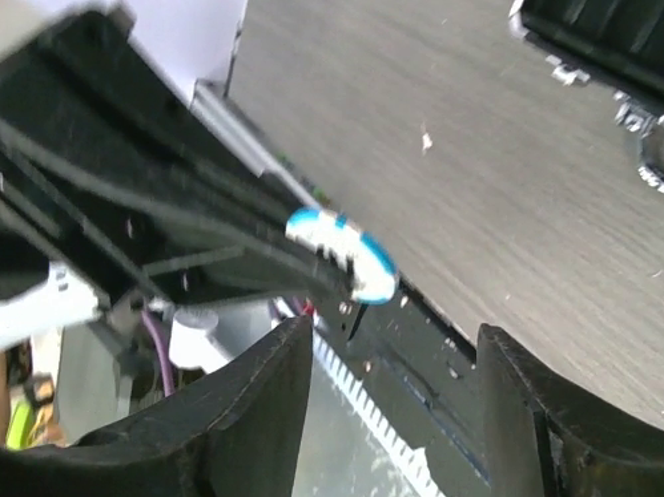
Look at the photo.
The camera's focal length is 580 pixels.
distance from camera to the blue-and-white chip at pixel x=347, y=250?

Its depth is about 7.0 inches.

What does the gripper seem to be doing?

It seems to be working near a cluttered surface scattered with small bits, but the exact task isn't clear.

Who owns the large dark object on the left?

I can't tell who owns it from a photo.

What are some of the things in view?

Black gripper fingers, a blue-and-white rounded item, a large dark object, a purple cord, a grey-brown surface with small bits

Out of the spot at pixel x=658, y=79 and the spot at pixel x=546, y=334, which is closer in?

The spot at pixel x=658, y=79.

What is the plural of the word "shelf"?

Shelves

